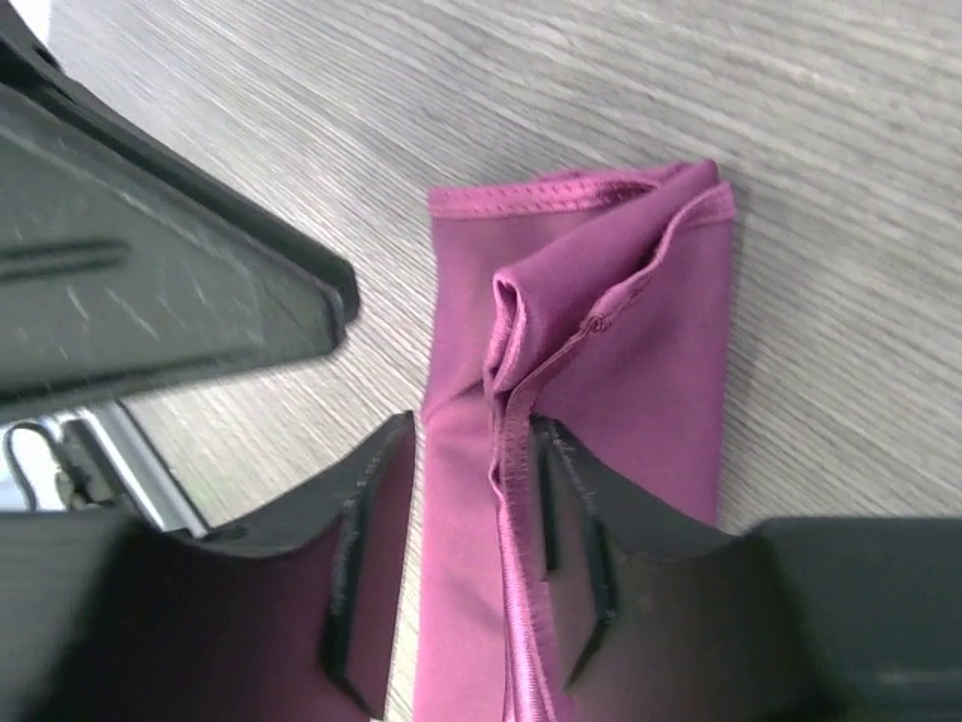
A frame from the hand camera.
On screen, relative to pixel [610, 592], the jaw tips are higher.
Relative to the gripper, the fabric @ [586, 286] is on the right.
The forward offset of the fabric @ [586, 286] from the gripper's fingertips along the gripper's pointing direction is 1.9 cm.
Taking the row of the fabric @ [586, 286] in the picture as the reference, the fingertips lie below it.
